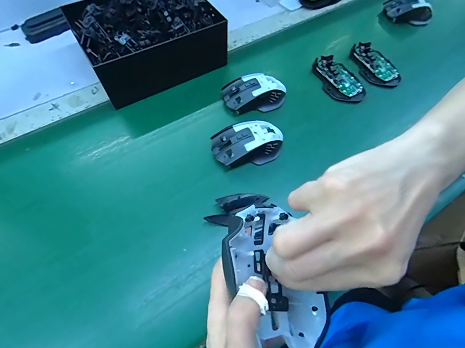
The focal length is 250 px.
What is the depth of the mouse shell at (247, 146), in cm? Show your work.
Edges: (211, 145), (283, 140)
True size ~ 11.3 cm
Size in the image = sqrt((283 - 211)**2 + (145 - 140)**2) = 72 px
Distance = focal length * true size / size in the image = 250 * 11.3 / 72 = 39.2 cm
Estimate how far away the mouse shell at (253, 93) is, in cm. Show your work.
Edges: (221, 95), (286, 90)
True size ~ 11.5 cm
Size in the image = sqrt((286 - 221)**2 + (95 - 90)**2) = 65 px
Distance = focal length * true size / size in the image = 250 * 11.5 / 65 = 44.2 cm
